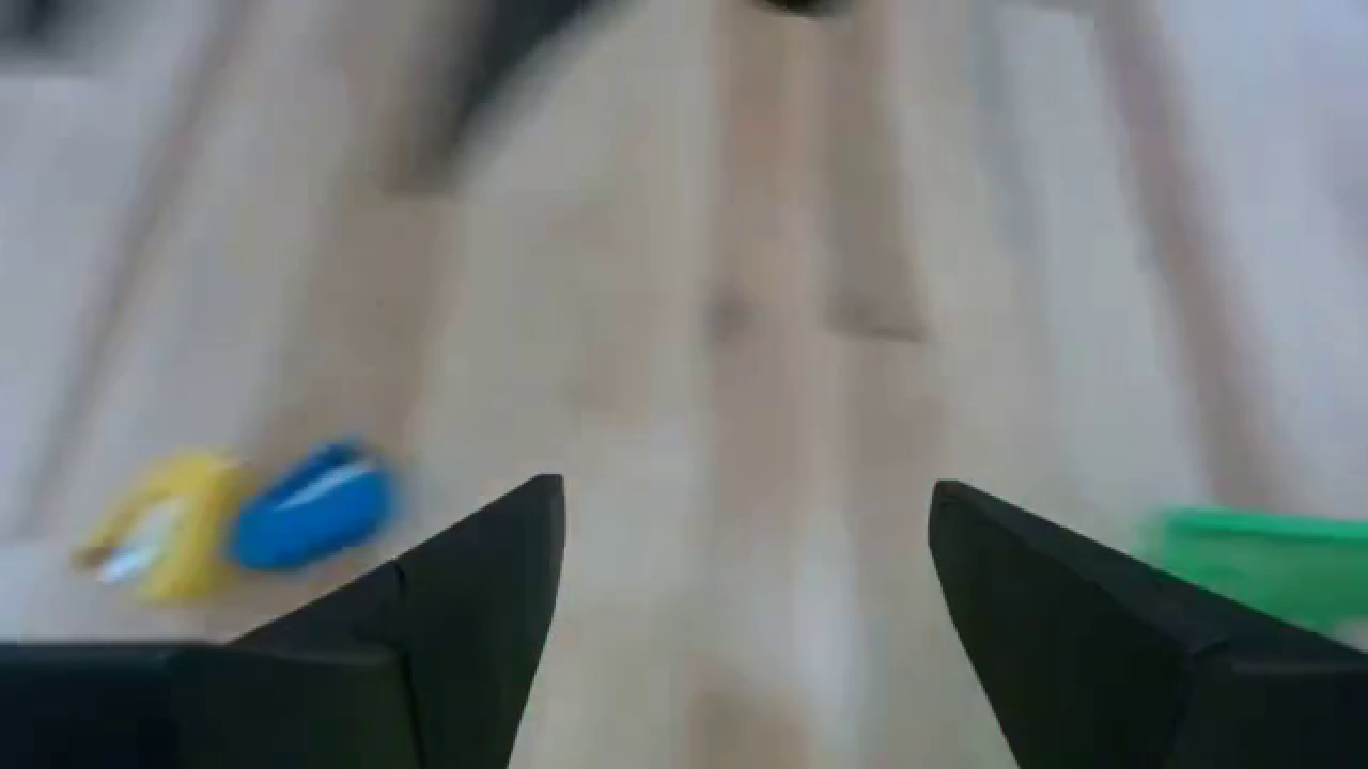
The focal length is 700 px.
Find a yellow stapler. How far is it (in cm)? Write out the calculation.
Pixel: (154, 545)
Edges: (134, 489), (226, 581)
Size in pixels = sqrt((226 - 134)**2 + (581 - 489)**2) = 130 px
True size ~ 3.6 cm
Distance = focal length * true size / size in pixels = 700 * 3.6 / 130 = 19.4 cm
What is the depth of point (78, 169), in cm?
23.2
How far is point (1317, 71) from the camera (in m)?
0.33
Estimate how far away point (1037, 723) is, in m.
0.08
